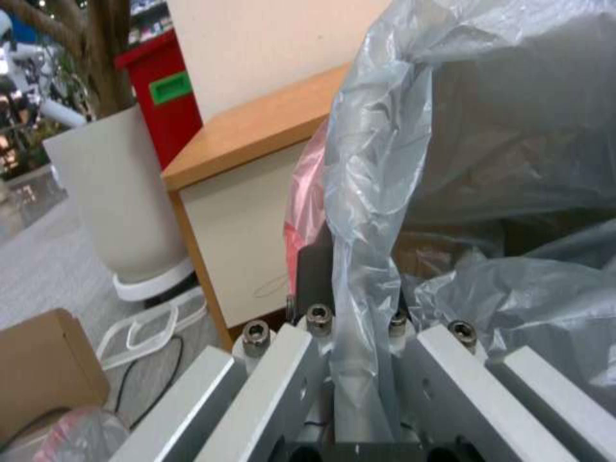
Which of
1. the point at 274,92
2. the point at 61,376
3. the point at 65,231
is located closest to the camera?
the point at 274,92

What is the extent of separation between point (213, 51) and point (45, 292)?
1405mm

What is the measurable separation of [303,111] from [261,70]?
290 mm

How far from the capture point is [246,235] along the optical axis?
1.150ft

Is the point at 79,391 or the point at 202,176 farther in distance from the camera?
the point at 79,391

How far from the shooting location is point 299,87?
1.739 ft

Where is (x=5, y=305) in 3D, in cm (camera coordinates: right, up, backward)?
(-140.0, -25.5, -143.2)

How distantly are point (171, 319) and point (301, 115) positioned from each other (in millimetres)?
791

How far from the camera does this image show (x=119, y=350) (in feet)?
2.972

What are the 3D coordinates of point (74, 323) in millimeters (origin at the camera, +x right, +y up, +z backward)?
(-549, -161, -725)

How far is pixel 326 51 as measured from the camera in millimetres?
594

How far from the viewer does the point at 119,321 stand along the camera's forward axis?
41.35 inches

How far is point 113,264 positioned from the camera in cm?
95.4

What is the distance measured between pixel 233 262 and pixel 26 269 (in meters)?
2.013

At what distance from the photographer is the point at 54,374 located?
697mm

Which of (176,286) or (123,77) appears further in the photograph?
(176,286)

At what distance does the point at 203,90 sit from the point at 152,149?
374 millimetres

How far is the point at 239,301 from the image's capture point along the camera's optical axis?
0.381 metres

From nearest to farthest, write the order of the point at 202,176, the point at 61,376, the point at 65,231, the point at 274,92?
the point at 202,176 → the point at 274,92 → the point at 61,376 → the point at 65,231

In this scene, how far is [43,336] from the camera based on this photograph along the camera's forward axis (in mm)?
672

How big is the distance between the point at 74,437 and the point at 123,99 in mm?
656

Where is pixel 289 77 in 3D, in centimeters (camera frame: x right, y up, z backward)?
(-3.8, 22.1, -59.9)

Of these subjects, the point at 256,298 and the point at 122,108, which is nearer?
the point at 256,298
